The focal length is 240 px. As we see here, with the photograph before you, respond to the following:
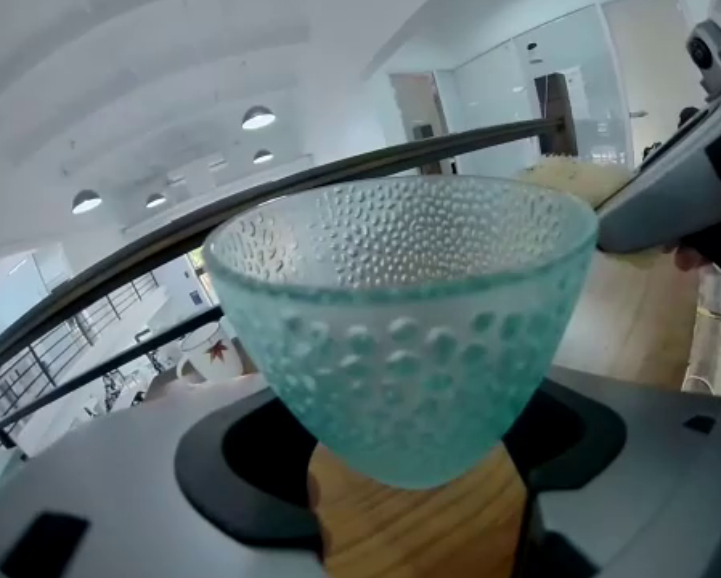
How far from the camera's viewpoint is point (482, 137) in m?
0.732

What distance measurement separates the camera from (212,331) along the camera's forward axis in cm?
38.5

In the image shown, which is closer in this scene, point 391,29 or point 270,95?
point 391,29

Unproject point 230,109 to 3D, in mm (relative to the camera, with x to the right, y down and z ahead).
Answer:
(-2592, -3210, 3634)

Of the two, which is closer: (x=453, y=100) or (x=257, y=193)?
(x=257, y=193)

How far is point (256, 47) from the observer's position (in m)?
2.513

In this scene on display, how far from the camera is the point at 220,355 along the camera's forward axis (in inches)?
14.76

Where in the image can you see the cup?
(402, 309)

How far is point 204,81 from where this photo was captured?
8.964 ft

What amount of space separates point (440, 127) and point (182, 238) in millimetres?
4453

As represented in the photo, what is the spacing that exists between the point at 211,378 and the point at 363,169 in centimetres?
58.9

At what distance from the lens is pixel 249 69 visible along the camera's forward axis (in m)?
2.921

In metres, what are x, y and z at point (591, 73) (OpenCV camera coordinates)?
(2.876, -2.674, 1.451)

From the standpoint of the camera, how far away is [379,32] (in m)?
1.646

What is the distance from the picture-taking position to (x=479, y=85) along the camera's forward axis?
2922 mm

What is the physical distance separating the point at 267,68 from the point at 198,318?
4.601 metres

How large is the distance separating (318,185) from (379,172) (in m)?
0.188

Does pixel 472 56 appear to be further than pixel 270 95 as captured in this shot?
No
